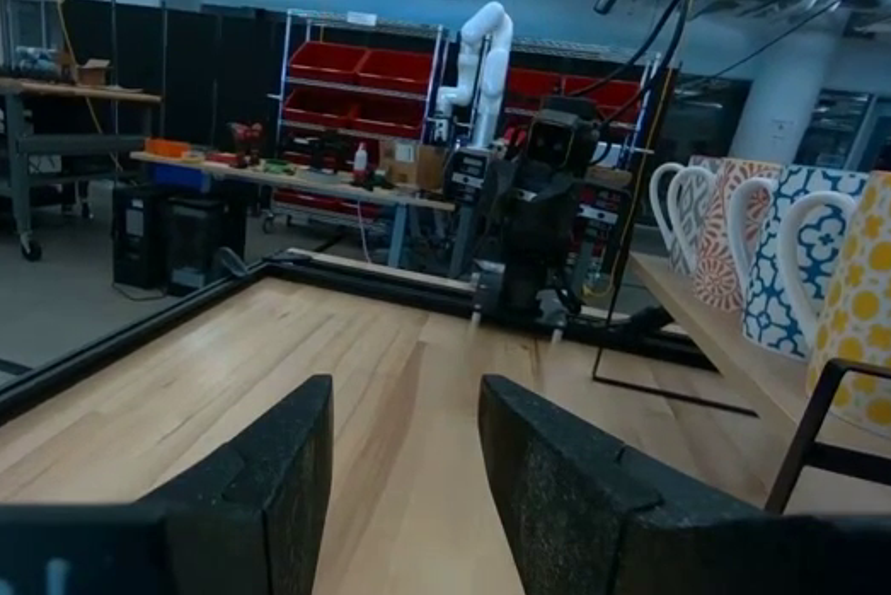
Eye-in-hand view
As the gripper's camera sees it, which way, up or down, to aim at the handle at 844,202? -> Up
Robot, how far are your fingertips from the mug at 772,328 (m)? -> 0.322 m
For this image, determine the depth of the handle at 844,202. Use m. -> 0.265 m
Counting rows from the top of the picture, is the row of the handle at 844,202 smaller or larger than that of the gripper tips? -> Smaller
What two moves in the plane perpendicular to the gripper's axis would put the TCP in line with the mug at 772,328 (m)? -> Right 0.234 m and down 0.067 m
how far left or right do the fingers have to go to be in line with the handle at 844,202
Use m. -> Right 0.222 m
